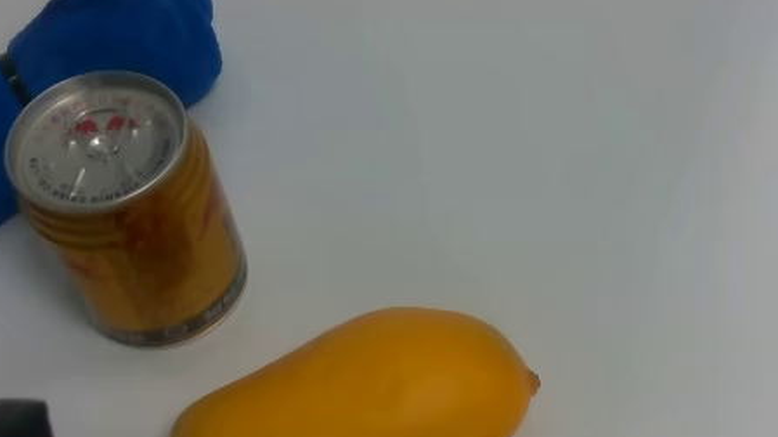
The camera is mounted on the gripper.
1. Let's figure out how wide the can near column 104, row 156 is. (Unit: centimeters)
6.0 cm
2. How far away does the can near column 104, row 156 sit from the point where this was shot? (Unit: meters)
0.355 m
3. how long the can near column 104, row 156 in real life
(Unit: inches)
4.3 in
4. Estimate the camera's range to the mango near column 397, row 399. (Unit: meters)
0.347 m
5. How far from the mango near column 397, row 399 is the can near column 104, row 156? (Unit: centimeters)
12.7 cm
